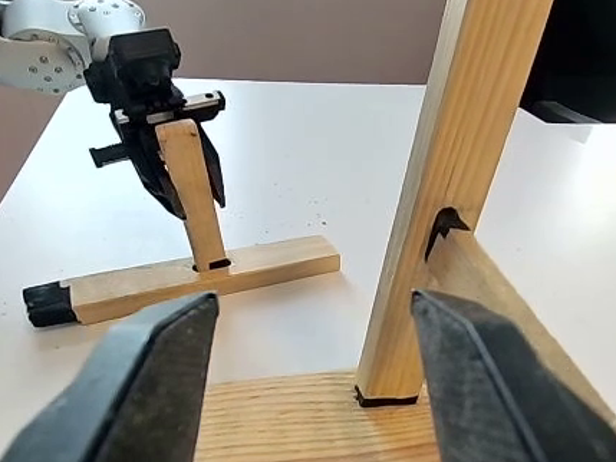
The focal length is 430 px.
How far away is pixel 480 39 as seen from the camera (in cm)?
16.1

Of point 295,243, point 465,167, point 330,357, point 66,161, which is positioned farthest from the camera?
point 66,161

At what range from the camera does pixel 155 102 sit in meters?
0.30

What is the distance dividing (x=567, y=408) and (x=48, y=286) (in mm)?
337

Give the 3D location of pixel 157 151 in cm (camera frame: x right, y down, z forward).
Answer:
(-10.0, -5.2, 30.6)

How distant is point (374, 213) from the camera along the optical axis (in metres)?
0.44

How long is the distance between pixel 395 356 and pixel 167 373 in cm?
16.8

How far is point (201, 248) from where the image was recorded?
0.32 meters

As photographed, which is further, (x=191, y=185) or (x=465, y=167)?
(x=191, y=185)

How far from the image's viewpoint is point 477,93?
0.555 feet

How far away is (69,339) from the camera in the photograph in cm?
29.7

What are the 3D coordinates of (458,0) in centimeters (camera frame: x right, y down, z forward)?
(5.3, -8.0, 16.0)

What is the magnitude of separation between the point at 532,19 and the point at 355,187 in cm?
32.8

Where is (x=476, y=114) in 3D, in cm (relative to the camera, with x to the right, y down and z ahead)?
(6.5, -4.5, 17.2)

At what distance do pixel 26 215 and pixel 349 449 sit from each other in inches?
14.54

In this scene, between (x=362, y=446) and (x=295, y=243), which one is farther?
(x=295, y=243)

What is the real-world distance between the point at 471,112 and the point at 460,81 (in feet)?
0.04

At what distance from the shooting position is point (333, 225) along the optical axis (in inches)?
16.62

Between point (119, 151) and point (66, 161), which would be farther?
point (66, 161)

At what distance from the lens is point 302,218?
43.0cm

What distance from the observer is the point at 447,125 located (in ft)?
0.56

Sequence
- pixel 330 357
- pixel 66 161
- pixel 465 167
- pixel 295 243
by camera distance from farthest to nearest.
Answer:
pixel 66 161 > pixel 295 243 > pixel 330 357 > pixel 465 167

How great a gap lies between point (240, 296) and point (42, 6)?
25.8 centimetres
